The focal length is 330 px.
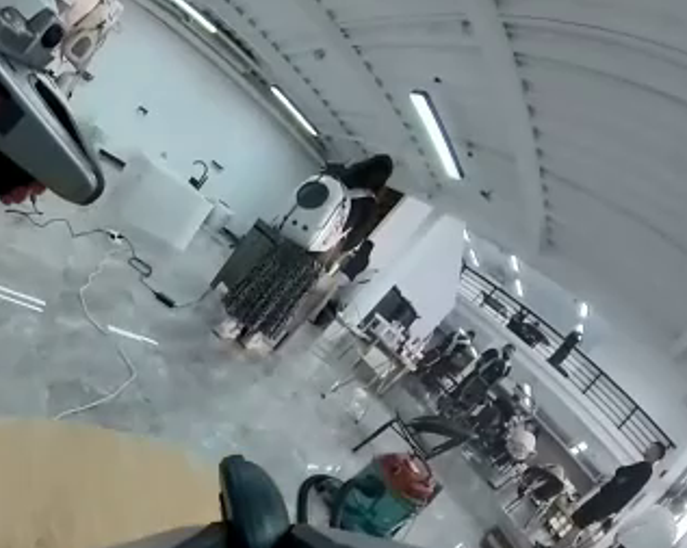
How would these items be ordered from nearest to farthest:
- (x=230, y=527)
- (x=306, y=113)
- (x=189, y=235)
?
(x=230, y=527) → (x=189, y=235) → (x=306, y=113)

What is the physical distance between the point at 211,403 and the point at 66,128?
1373mm

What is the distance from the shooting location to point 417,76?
132.33 inches

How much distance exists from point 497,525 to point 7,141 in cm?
427.4

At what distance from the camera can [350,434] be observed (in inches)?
88.88

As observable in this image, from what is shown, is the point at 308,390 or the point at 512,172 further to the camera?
the point at 512,172

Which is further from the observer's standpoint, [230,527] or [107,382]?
[107,382]

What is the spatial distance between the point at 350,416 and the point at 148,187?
279.5 cm

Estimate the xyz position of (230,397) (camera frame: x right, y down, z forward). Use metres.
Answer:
(-0.545, 0.600, 1.459)

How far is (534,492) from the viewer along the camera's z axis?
308.3cm

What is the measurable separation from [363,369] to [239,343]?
249.4cm

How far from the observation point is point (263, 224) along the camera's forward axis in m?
2.768

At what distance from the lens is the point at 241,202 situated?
6.064m

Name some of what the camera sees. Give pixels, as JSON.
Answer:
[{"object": "dark remote control", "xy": [254, 492]}]

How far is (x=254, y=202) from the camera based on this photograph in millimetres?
6185

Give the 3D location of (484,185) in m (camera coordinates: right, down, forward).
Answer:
(1.735, -1.123, 4.161)

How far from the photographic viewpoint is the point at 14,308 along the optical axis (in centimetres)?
80.1

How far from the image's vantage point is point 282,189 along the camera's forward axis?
6.350 m
